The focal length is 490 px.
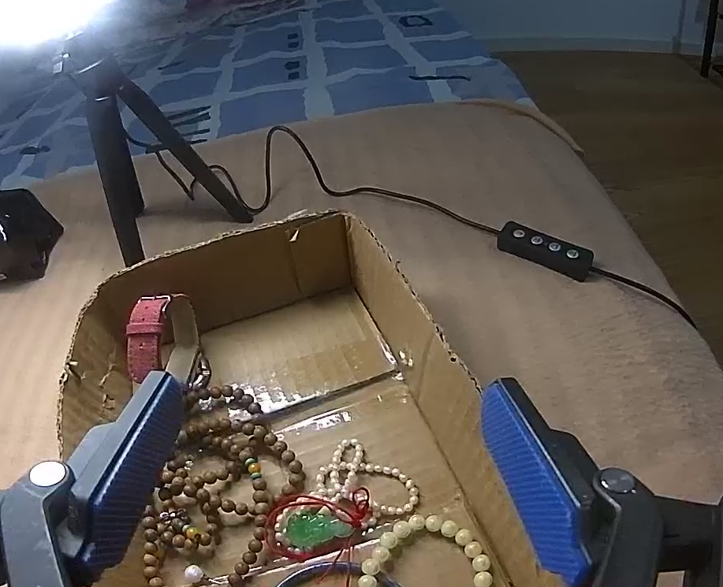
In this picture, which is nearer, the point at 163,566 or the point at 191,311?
the point at 163,566

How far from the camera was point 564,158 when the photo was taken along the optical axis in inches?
16.69

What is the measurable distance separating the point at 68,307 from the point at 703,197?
1182 mm

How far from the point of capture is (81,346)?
0.766 ft

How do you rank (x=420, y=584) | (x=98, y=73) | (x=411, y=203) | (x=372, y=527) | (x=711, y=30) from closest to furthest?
(x=420, y=584) → (x=372, y=527) → (x=98, y=73) → (x=411, y=203) → (x=711, y=30)

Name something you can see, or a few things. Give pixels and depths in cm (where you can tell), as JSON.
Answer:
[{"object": "pink watch strap", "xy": [147, 339], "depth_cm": 23.0}, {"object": "shallow cardboard box", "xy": [406, 300], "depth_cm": 23.9}, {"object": "pale bead bracelet", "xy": [430, 584]}]

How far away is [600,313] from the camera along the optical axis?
0.948ft

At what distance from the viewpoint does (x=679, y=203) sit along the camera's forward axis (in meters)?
0.888

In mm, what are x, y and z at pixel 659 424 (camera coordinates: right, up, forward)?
(169, -77, 231)

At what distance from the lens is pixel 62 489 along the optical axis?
0.227 feet

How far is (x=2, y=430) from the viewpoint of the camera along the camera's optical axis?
25.7 cm

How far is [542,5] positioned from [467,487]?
67.10 inches

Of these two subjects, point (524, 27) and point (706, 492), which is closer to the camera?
point (706, 492)

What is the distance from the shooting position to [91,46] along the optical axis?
25.7 centimetres

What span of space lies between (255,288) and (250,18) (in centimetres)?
88.4

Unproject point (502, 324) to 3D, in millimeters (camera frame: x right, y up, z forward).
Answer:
(88, -20, 293)

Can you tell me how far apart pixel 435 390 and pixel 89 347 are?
18.8cm

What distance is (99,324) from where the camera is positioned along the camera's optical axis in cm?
25.7
